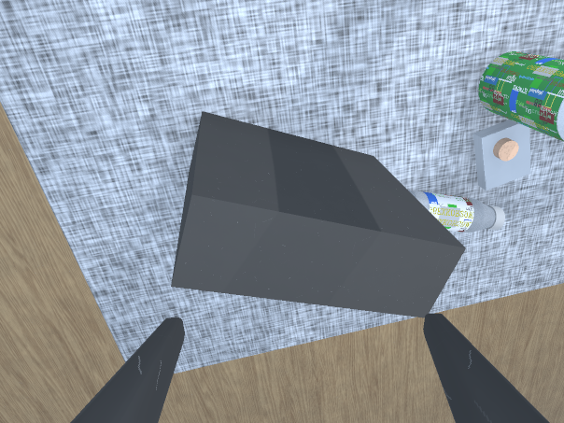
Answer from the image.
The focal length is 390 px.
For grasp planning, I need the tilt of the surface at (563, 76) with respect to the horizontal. 90°
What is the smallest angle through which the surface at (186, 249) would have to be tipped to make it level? 0°
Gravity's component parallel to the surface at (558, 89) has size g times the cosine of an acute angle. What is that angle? 0°
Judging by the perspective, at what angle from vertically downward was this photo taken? 30°
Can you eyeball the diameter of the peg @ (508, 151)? 25 millimetres
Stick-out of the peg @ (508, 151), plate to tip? 10 millimetres
